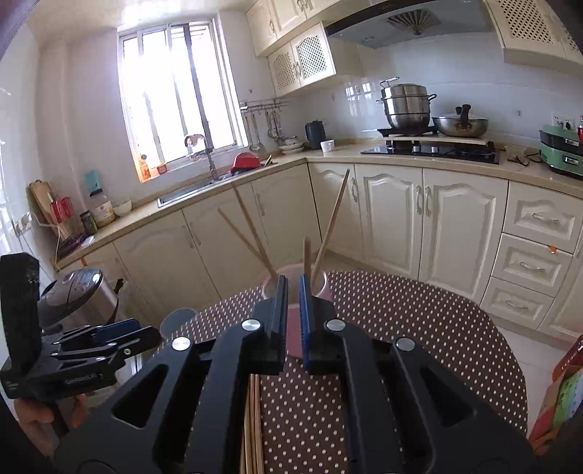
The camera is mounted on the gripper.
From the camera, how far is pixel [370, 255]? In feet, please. It's roughly 4.5 ft from the lens.
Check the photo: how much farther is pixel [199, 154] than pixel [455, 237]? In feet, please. 2.4 ft, approximately.
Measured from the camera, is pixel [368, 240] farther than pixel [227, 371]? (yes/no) Yes
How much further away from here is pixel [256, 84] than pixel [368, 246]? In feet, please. by 1.2 ft
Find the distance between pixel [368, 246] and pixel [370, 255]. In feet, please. It comes to 0.2 ft.
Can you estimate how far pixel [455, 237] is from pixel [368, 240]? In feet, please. Approximately 1.9 ft.
